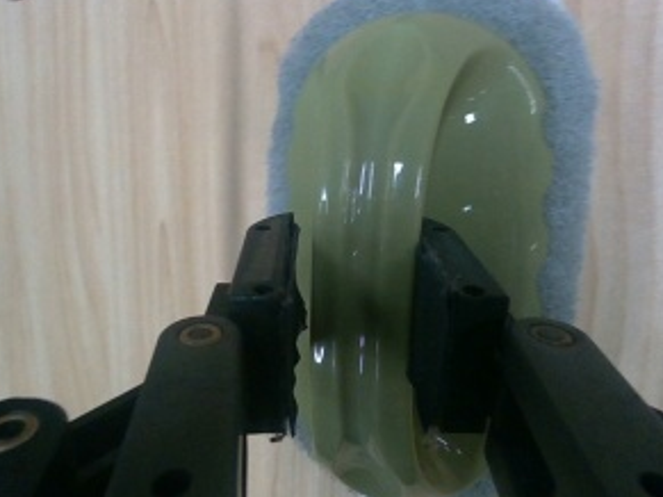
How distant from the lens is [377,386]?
0.10 metres

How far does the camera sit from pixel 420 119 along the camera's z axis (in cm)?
9.7

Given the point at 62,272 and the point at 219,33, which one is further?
the point at 62,272

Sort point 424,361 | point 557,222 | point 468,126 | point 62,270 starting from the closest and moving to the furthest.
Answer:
point 424,361 → point 468,126 → point 557,222 → point 62,270

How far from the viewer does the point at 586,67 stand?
0.14 meters

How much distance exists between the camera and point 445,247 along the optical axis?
0.302 ft

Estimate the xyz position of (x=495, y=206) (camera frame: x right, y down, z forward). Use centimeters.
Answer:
(3.9, -1.0, 12.2)

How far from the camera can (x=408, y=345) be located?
0.315ft

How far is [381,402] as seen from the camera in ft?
0.32

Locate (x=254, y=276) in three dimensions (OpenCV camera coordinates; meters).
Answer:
(-0.013, 0.005, 0.083)

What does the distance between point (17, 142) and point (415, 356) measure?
11.02 inches

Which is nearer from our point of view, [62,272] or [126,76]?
[126,76]

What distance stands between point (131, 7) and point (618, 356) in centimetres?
23.1

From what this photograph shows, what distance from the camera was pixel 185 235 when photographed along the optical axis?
21.9 cm

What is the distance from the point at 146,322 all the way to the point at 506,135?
0.19m

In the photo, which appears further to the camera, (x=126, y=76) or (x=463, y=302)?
(x=126, y=76)

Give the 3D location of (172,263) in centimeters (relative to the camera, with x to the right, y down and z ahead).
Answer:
(-7.4, 0.7, 22.6)

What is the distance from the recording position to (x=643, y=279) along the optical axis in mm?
139

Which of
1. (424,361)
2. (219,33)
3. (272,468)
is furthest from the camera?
(272,468)

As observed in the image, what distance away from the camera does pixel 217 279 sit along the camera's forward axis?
0.21 metres

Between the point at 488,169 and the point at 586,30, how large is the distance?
0.05 m

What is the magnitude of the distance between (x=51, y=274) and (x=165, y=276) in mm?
95
